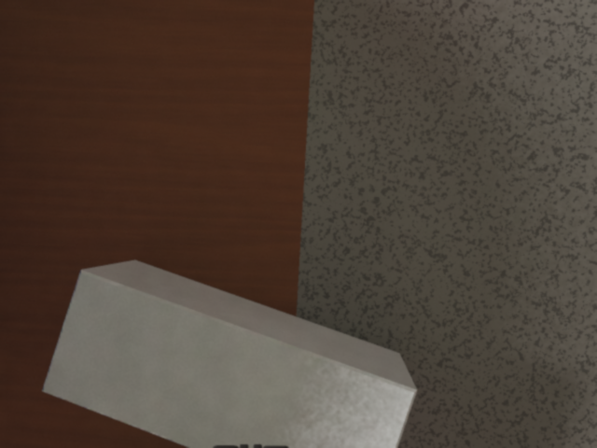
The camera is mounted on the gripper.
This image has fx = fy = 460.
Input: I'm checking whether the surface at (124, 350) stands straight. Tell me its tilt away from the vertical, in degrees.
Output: 90
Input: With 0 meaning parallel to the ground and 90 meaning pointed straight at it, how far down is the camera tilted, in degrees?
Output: 85
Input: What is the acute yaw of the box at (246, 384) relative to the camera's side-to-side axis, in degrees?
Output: 18
